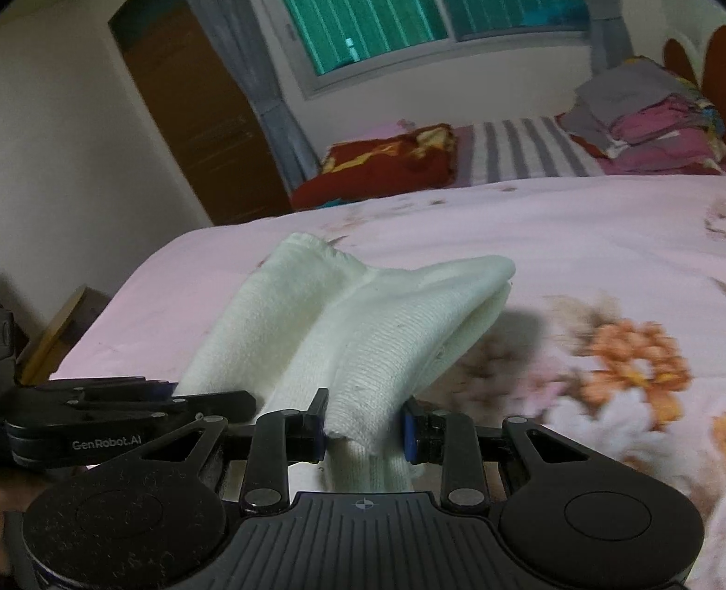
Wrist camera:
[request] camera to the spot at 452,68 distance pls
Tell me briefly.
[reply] Approximately 139.1 centimetres.
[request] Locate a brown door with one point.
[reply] 197,114
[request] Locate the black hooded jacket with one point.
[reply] I can't find the black hooded jacket in this picture.
